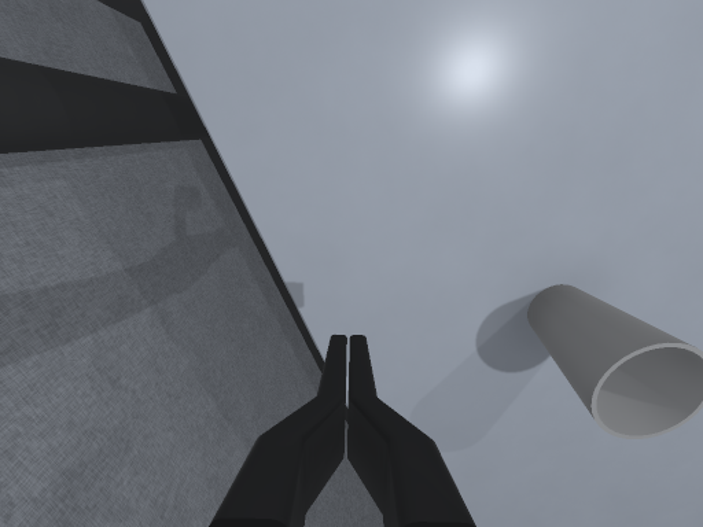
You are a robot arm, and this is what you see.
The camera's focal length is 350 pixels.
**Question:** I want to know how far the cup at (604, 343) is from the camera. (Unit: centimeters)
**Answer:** 21.9 centimeters.

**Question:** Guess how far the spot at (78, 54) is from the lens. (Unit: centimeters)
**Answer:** 62.6 centimeters.

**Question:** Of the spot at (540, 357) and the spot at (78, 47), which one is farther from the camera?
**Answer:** The spot at (78, 47).

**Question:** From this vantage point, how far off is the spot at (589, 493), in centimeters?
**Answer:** 39.3 centimeters.

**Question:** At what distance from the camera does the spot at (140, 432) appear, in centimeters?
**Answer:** 47.0 centimeters.

